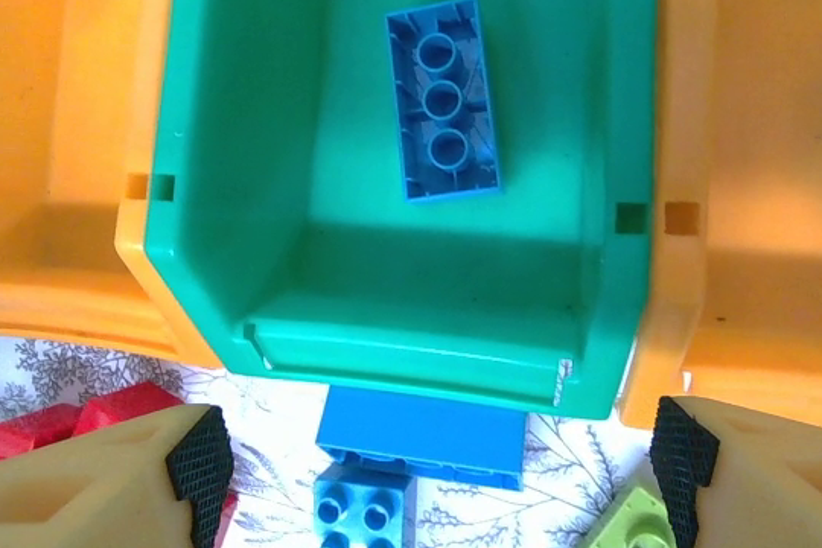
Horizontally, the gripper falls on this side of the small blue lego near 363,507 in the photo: right
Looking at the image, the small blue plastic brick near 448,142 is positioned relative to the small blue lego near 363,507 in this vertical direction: up.
